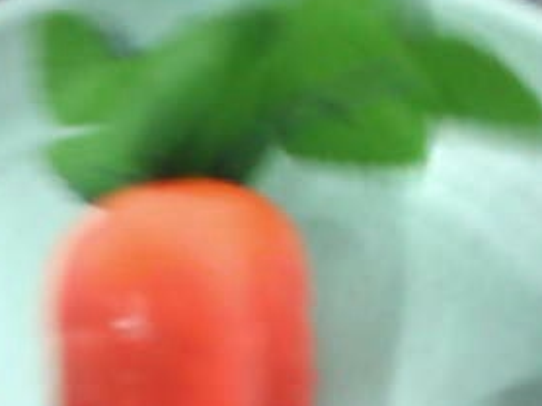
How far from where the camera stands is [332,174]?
172 millimetres

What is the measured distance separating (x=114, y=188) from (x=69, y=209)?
0.03 metres

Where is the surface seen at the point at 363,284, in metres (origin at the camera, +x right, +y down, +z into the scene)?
(0.017, 0.015, 0.162)

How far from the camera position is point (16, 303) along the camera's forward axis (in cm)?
17.2

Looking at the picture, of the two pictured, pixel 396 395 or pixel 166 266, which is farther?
pixel 396 395

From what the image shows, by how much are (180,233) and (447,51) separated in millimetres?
57

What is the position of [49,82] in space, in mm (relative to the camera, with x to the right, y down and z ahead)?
(-43, -23, 169)

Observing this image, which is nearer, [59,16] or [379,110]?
[379,110]

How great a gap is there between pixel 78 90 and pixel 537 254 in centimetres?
8.7

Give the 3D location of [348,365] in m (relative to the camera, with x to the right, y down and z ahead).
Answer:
(0.014, 0.029, 0.156)

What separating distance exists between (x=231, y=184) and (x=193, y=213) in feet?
0.04

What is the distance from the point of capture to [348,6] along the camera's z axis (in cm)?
14.7

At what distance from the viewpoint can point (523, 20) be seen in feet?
0.56

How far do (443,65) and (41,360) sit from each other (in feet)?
0.30

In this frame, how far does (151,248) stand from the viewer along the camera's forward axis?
0.14 metres

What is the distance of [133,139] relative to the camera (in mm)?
148

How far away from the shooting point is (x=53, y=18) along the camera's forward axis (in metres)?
0.17

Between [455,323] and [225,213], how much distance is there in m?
0.05

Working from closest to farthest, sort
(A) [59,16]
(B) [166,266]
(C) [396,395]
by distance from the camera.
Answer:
(B) [166,266] → (C) [396,395] → (A) [59,16]

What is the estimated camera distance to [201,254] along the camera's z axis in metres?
0.13

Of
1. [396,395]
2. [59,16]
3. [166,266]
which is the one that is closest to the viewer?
[166,266]

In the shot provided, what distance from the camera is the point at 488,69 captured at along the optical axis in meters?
0.16
